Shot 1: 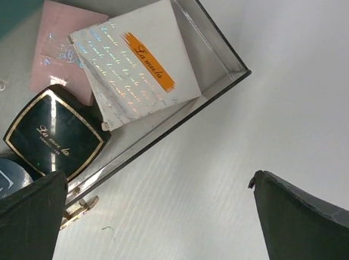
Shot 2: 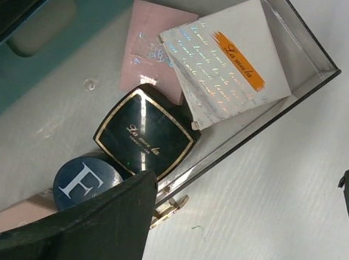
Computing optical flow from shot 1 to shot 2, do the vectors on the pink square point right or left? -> right
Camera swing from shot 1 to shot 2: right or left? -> left
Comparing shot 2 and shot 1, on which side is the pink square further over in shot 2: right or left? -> right
